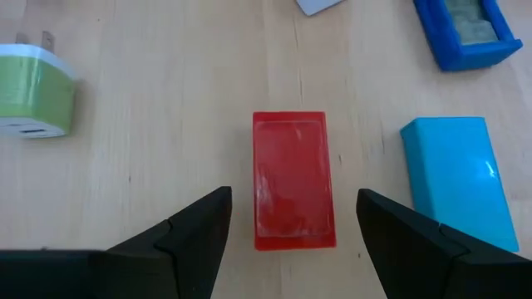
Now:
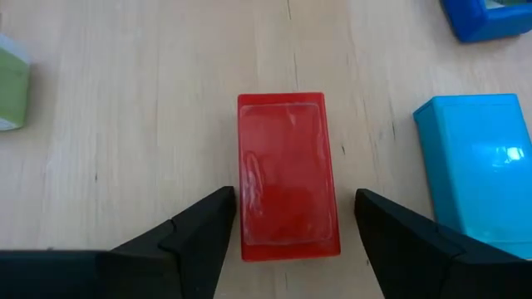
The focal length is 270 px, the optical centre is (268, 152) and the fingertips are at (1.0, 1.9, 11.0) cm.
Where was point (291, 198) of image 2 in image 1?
[296, 199]
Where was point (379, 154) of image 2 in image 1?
[370, 164]
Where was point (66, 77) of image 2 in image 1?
[105, 92]
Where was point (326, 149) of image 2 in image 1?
[326, 159]
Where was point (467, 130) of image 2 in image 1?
[443, 147]
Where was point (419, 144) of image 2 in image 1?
[404, 157]
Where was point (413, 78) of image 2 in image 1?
[401, 100]
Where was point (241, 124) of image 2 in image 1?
[256, 137]
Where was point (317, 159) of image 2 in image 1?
[319, 168]
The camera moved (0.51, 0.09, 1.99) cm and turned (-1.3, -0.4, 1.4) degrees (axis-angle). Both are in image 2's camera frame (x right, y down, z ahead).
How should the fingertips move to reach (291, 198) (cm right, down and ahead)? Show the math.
Same point in image 1: (296, 199)
Lens distortion: small
Without the rotation = (296, 199) rotated by (1.3, 0.4, -1.4) degrees = (299, 192)
Parallax in x = 299 - 291 = 8 px, too small to triangulate
Estimated depth ≈ 9.1 cm
Right of the camera = (x - centre x) * depth / focal length = (291 - 268) * 9.1 / 270 = 0.8 cm
Down from the camera = (y - centre y) * depth / focal length = (198 - 152) * 9.1 / 270 = 1.6 cm
From the fingertips = (right, down, depth) - fingertips = (0.8, 1.6, 9.1) - (1.0, 1.9, 11.0) = (-0.2, -0.3, -1.9) cm
If I closed now, would that point be between the fingertips? yes
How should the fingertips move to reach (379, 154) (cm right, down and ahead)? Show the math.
Same point in image 1: (370, 164)
Lens distortion: small
Without the rotation = (370, 164) rotated by (1.3, 0.4, -1.4) degrees = (372, 155)
Parallax in x = 372 - 379 = -7 px, too small to triangulate
Estimated depth ≈ 11.1 cm
Right of the camera = (x - centre x) * depth / focal length = (379 - 268) * 11.1 / 270 = 4.6 cm
Down from the camera = (y - centre y) * depth / focal length = (154 - 152) * 11.1 / 270 = 0.1 cm
From the fingertips = (right, down, depth) - fingertips = (4.6, 0.1, 11.1) - (1.0, 1.9, 11.0) = (3.6, -1.8, 0.1) cm
If I closed now, would that point be between the fingertips? maybe
